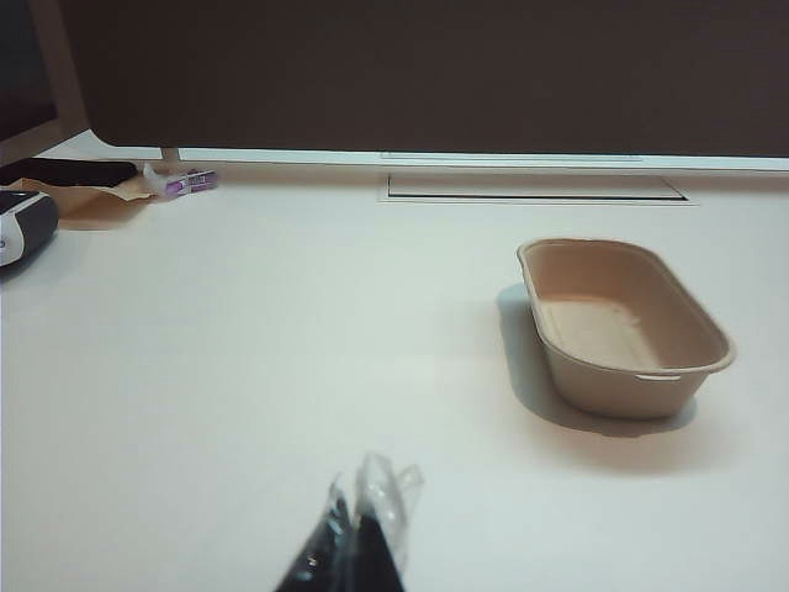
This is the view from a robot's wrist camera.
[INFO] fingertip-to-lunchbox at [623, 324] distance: 39.5 cm
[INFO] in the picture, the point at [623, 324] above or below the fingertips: above
